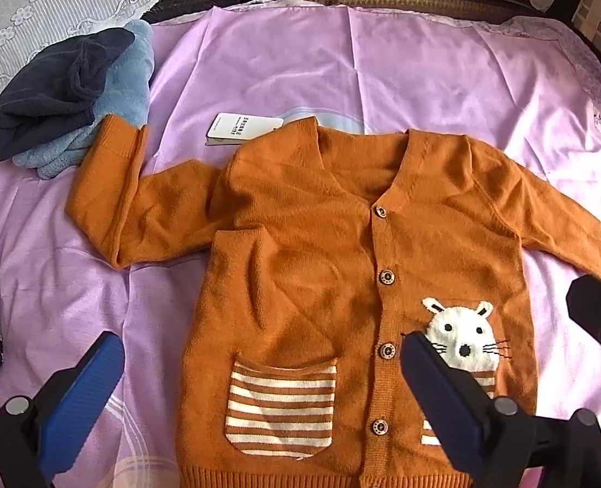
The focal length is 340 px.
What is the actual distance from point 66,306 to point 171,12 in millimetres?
587

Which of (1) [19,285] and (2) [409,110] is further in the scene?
(2) [409,110]

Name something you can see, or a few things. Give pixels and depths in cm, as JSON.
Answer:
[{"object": "purple bedsheet", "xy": [429, 67], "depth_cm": 42.7}, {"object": "white card", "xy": [243, 128], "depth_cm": 36.9}, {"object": "orange knit cardigan", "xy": [321, 265], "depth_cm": 26.8}]

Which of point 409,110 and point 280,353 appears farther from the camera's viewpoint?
point 409,110

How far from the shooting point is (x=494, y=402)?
0.068 m

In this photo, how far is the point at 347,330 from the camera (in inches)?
9.70

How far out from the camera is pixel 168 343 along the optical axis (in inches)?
9.71

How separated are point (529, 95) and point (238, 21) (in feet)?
1.606

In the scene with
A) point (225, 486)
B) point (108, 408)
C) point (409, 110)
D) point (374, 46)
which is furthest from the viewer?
point (374, 46)

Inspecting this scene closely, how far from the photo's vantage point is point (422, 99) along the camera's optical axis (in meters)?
0.401

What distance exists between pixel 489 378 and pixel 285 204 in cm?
22.3

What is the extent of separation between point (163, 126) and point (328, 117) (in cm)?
19.9

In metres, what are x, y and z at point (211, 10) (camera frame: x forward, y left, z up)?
(0.457, 0.141, 0.401)

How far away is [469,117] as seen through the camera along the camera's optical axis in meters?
0.386

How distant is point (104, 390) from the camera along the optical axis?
0.086 meters

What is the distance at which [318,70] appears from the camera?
0.423 m

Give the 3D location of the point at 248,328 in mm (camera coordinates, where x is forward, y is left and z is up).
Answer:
(242, 38, -63)

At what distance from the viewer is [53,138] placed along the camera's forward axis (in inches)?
11.06
